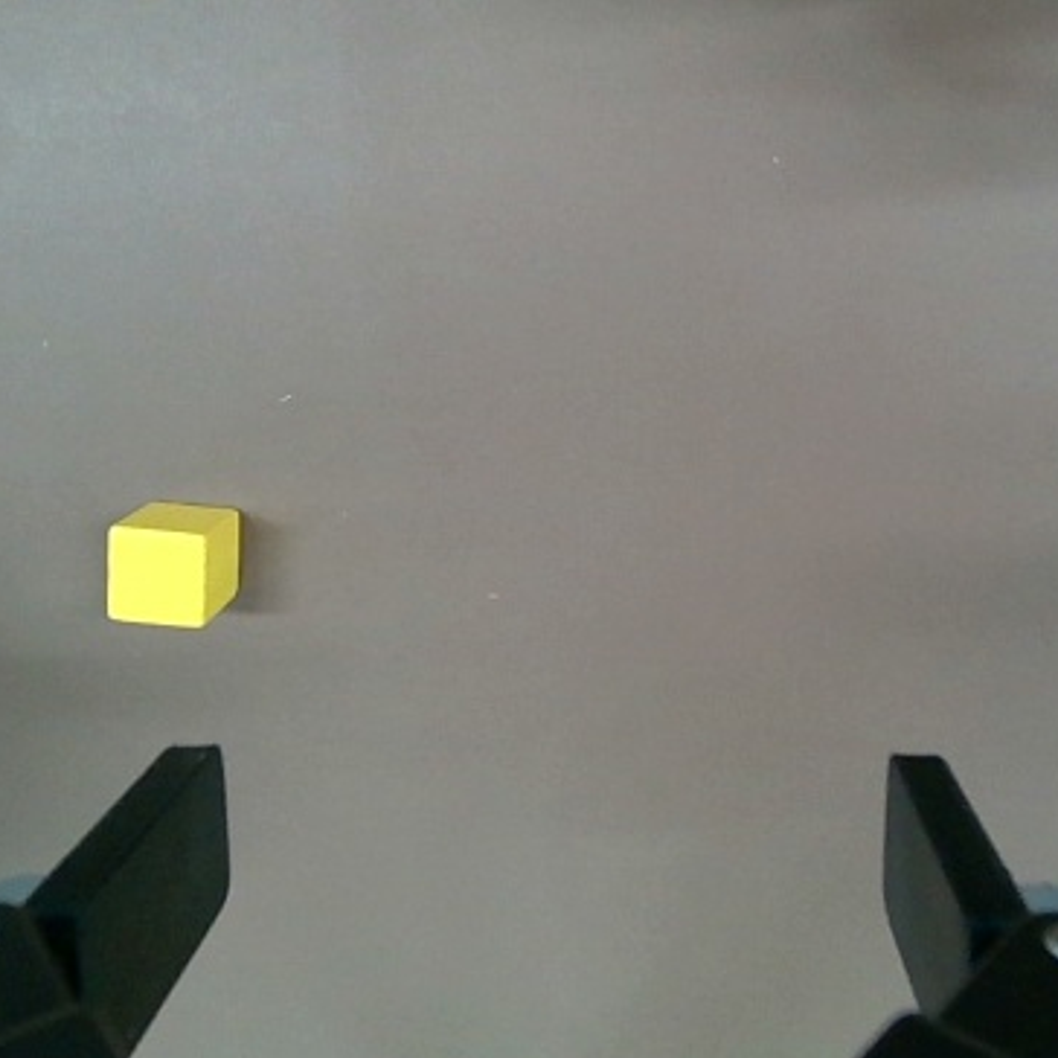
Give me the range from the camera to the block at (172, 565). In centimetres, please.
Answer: 55.2 cm.
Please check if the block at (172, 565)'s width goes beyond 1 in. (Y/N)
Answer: Y
